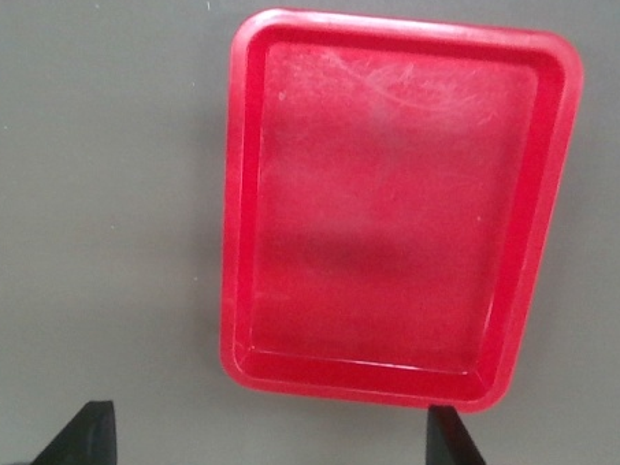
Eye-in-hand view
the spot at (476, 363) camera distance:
0.499 meters
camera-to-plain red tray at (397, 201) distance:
0.456 meters
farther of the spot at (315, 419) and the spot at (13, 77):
the spot at (315, 419)
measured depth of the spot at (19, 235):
0.495 meters
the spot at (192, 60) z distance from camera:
0.431 meters
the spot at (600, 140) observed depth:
0.428 meters
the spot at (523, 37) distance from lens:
0.386 meters
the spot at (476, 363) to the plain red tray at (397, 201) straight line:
0.176 meters
